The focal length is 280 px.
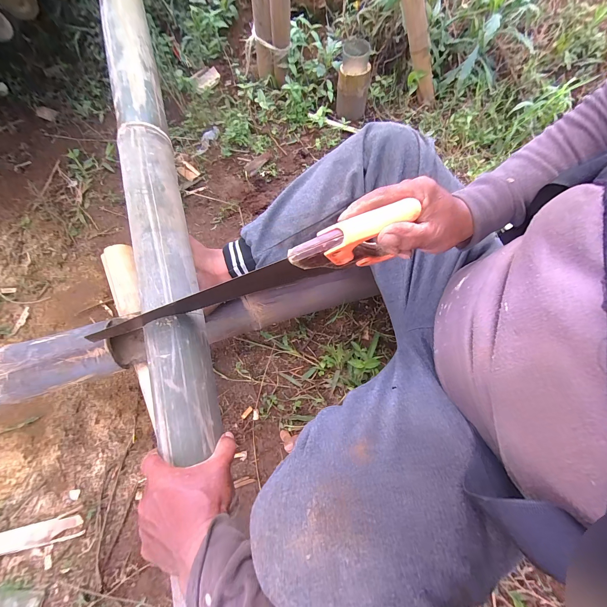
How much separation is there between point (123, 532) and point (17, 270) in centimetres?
66.6

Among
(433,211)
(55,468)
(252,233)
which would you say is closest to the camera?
(433,211)

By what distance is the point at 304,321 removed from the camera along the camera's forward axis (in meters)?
0.65

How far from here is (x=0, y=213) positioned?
2.548ft

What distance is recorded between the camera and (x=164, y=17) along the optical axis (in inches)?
37.14

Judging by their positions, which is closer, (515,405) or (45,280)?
(515,405)

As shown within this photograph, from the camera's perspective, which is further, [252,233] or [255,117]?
[255,117]

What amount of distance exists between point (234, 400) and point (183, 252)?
0.34 m

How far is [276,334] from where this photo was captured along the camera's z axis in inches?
25.36

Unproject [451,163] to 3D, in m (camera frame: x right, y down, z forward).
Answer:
(0.435, -0.411, 0.823)

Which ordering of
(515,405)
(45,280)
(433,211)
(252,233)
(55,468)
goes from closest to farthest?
(515,405), (433,211), (252,233), (55,468), (45,280)

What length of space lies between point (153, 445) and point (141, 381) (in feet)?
0.45

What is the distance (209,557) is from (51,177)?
3.465 ft

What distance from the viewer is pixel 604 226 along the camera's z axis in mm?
174

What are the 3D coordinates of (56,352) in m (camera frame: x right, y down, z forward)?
(-0.414, 0.082, 0.469)

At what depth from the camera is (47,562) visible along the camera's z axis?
50.6 centimetres

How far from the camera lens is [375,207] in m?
0.29

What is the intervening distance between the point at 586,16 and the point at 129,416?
1.54 m

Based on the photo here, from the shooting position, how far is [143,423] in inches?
23.06

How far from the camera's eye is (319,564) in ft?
0.53

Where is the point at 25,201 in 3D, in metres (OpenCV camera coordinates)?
(-0.774, -0.285, 0.782)

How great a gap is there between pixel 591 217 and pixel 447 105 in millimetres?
880
